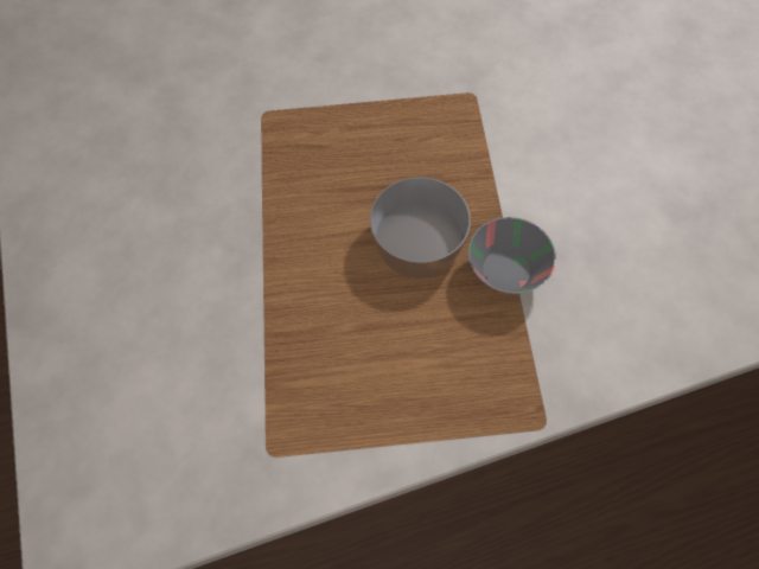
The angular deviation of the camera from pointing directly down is 26 degrees.
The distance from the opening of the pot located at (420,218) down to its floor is 35 millimetres.
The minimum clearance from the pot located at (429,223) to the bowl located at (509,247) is 5 millimetres.
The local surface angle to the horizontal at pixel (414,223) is 0 degrees.
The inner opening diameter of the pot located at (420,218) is 98 millimetres.
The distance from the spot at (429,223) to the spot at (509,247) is 87 millimetres.
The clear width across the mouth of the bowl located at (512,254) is 82 millimetres.
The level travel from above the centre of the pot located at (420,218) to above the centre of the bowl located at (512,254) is 97 millimetres.
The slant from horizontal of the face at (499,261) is 0 degrees.
